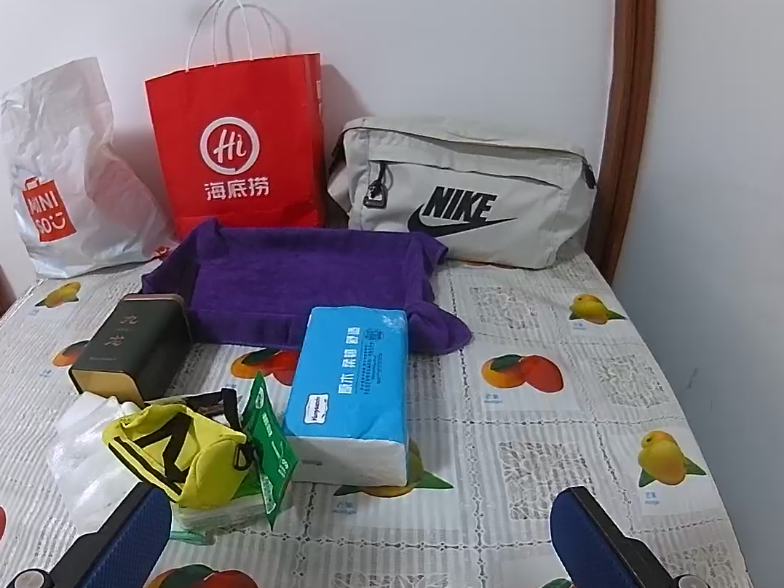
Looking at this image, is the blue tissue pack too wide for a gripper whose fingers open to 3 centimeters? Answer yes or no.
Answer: Yes
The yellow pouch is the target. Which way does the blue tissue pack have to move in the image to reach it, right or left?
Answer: Left
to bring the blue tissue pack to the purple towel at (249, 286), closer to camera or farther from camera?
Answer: Farther
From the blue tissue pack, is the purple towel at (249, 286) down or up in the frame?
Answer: Up
